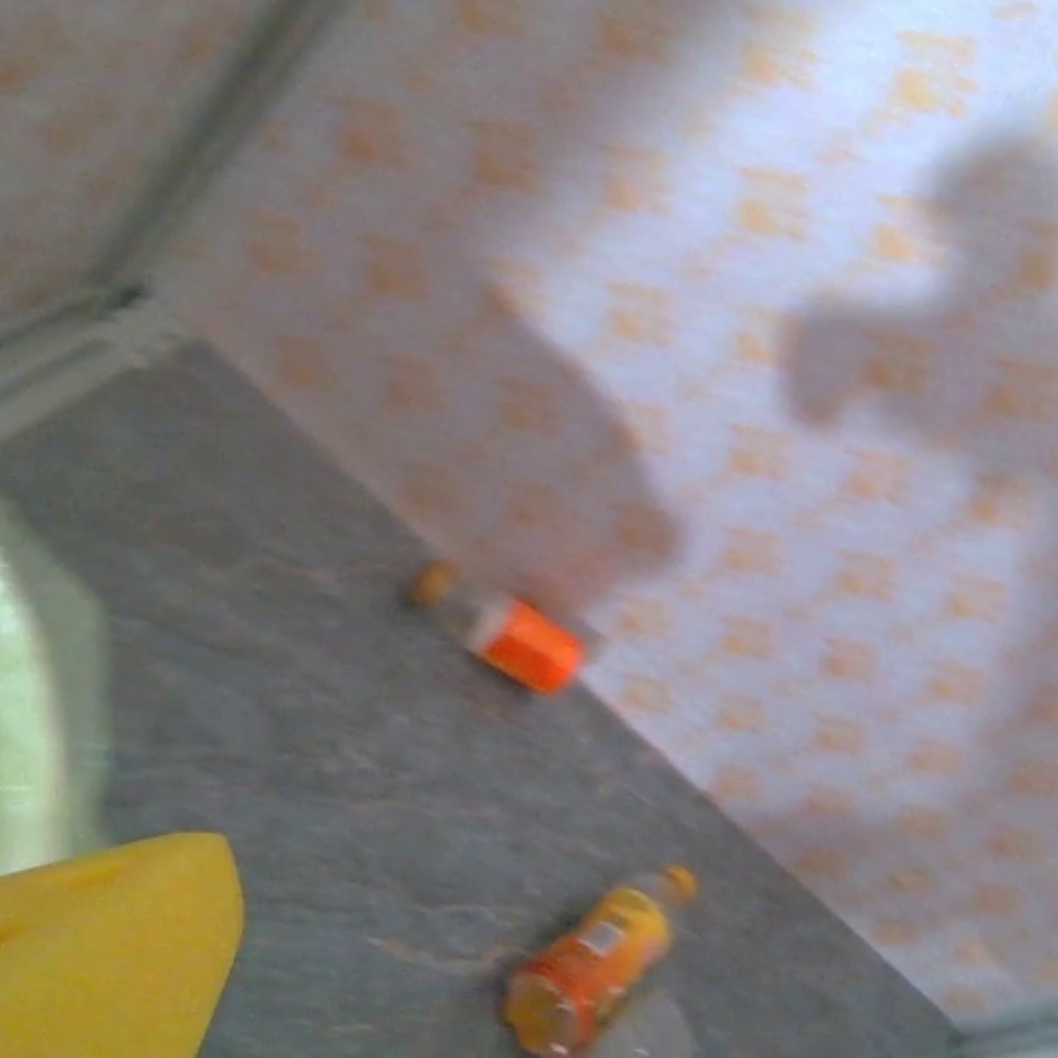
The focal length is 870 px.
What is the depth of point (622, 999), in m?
0.622
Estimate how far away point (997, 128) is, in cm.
53.1
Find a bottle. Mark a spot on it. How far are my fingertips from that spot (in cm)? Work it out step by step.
Where the fingertips would meet: pixel (659, 852), depth ≈ 9.4 cm
Bottle: pixel (567, 990), depth ≈ 56.9 cm
Ahead = object depth - fingertip depth = 56.9 - 9.4 = 47.5 cm
Right of the fingertips ≈ -5.5 cm
Down from the fingertips ≈ 26.9 cm
Straight-line distance = √(ahead² + right² + down²) = √(47.5² + (-5.5)² + 26.9²) = 54.9 cm
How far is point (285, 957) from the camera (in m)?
0.505
